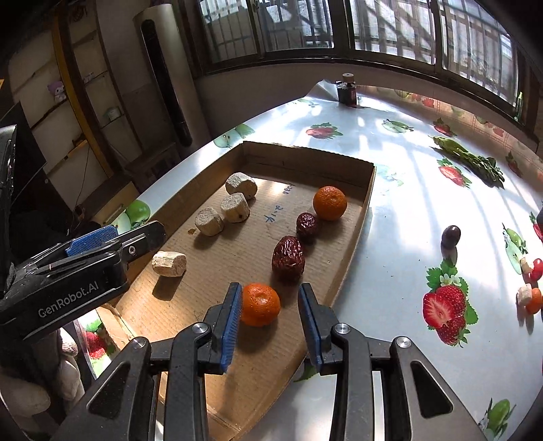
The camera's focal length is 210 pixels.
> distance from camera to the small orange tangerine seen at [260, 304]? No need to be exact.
About 14 cm
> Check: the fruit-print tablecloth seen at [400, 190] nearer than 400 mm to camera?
Yes
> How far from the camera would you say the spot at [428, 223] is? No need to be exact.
About 19 cm
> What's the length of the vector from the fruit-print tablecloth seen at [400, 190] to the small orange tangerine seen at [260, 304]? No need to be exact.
About 23 cm
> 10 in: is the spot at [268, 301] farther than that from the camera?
No
